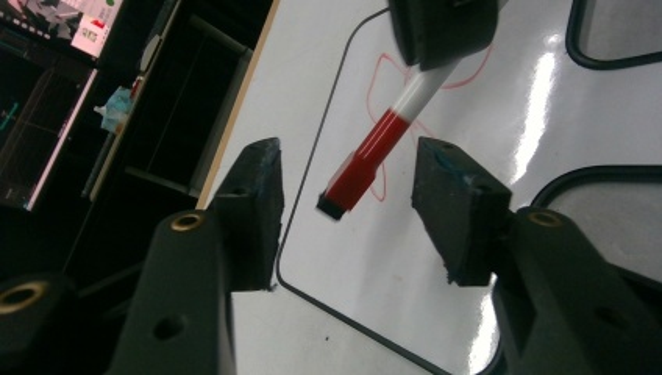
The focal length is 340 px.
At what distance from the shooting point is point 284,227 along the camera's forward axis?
0.252 m

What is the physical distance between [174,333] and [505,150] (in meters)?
0.133

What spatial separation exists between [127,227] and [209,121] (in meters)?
0.613

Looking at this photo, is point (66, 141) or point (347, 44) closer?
point (347, 44)

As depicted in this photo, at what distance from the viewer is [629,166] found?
0.104 metres

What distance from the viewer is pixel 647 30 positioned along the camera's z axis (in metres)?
0.117

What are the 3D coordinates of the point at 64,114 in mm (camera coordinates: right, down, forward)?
(-1176, -322, 1482)

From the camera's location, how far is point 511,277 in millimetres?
74

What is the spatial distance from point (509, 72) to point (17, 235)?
183.4 cm

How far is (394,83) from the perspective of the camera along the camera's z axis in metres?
0.207

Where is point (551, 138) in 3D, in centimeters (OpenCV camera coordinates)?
(8.2, -1.8, 12.5)

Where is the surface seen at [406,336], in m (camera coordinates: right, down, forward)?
(0.032, 0.063, 0.143)

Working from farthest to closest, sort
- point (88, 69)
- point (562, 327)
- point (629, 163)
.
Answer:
point (88, 69) → point (629, 163) → point (562, 327)

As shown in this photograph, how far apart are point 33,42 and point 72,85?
0.205 m

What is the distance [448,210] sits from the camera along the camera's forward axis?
89mm

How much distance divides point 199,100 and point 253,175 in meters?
1.679

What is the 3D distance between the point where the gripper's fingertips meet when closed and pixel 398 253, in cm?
6.9

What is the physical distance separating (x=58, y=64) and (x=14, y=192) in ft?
1.906

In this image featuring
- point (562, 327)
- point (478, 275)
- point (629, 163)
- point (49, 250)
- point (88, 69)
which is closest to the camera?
point (562, 327)

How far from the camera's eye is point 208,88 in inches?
63.93

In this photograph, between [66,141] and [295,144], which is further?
[66,141]

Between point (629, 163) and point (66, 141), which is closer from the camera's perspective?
point (629, 163)

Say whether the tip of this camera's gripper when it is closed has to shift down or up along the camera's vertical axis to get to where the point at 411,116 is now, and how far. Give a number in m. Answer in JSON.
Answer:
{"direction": "up", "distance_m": 0.020}

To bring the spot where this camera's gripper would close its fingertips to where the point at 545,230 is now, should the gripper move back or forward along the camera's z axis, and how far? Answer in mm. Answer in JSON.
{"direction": "back", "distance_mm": 35}

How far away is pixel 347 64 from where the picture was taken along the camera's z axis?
258 mm

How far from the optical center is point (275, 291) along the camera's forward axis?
9.20 inches

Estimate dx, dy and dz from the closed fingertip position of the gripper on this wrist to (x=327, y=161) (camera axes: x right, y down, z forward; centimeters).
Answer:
(-0.8, -1.3, 12.6)
